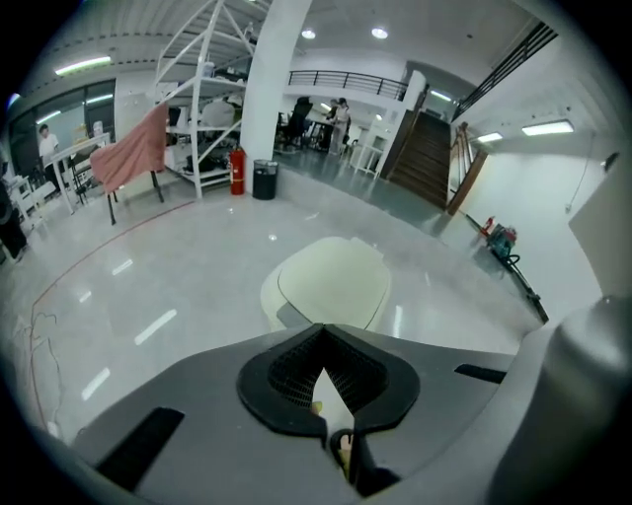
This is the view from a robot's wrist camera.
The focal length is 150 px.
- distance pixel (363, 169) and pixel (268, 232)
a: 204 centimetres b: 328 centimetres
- a
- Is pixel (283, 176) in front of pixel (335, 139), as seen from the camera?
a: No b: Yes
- b
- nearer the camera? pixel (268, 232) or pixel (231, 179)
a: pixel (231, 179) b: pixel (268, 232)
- b
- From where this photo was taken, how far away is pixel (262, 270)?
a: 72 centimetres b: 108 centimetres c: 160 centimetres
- a
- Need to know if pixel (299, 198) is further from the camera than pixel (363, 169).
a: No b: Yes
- a
